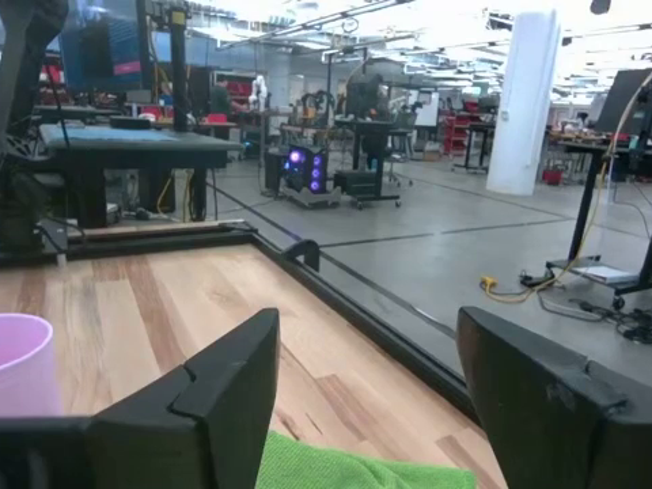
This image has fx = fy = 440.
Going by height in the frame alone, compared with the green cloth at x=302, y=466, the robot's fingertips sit higher.
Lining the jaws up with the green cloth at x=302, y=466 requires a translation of 24 mm to the left and 153 mm down.
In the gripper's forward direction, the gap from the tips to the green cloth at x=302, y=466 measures 98 mm.
